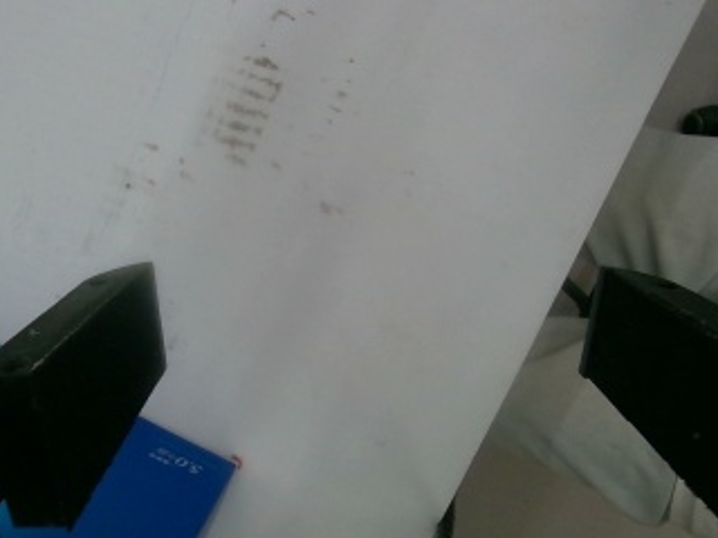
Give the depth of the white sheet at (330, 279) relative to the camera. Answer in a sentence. It's 32.7 centimeters away.
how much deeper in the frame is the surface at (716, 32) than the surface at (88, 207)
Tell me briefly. 65.6 centimeters behind.
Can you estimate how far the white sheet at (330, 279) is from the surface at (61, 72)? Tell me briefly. ~23.4 centimeters
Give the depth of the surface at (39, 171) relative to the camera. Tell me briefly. Around 32.3 centimeters.
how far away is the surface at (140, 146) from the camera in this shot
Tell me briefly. 32.2 centimeters.
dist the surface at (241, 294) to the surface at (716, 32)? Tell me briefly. 110.9 centimeters
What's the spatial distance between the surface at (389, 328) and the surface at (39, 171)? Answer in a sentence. It's about 26.6 centimeters.
